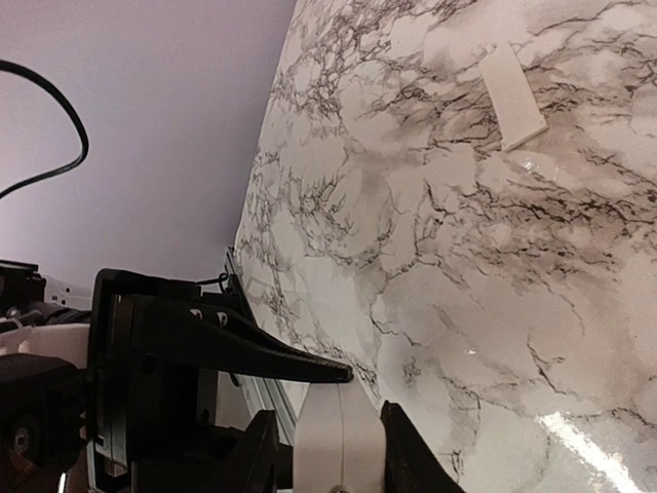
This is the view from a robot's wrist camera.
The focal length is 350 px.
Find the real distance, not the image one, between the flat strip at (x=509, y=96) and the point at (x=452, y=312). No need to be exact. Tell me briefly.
Around 12 cm, point to point.
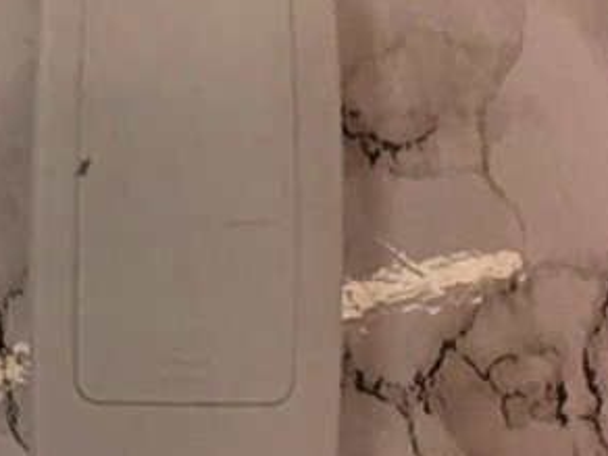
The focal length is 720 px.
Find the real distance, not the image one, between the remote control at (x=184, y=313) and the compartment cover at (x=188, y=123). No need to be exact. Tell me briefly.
Around 2 cm, point to point.
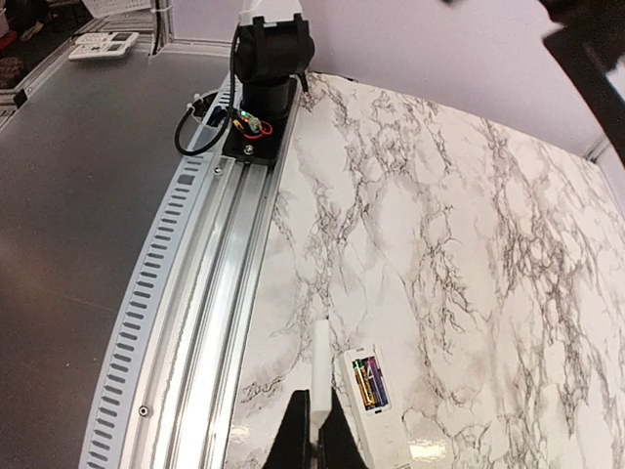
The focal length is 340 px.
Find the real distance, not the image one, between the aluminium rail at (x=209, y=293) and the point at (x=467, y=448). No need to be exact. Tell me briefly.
Around 30 cm, point to point.
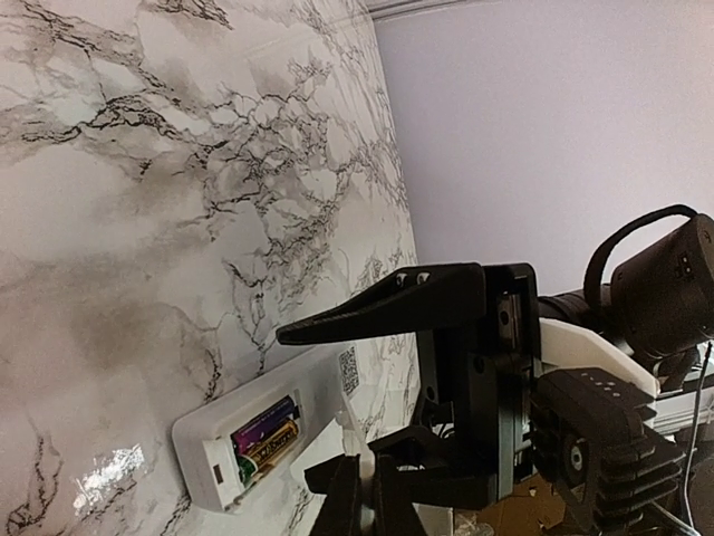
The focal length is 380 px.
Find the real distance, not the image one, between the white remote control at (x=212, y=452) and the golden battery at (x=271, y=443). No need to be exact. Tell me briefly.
Around 3 cm, point to point.
